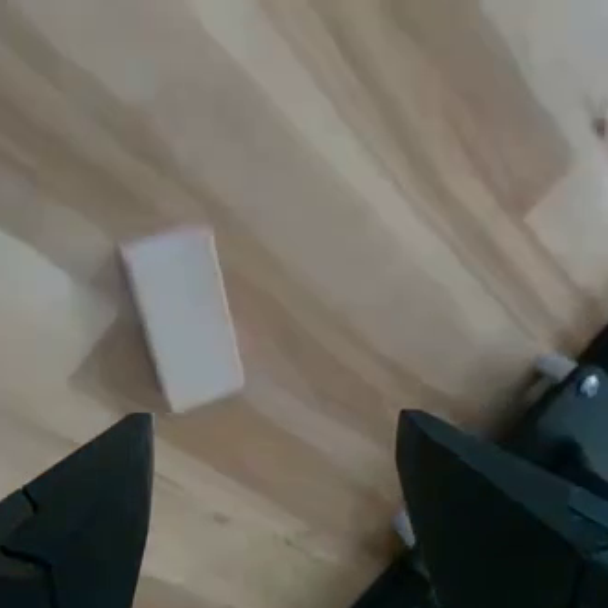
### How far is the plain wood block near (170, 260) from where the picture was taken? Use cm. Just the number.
20.0

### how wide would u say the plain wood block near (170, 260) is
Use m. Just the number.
0.030

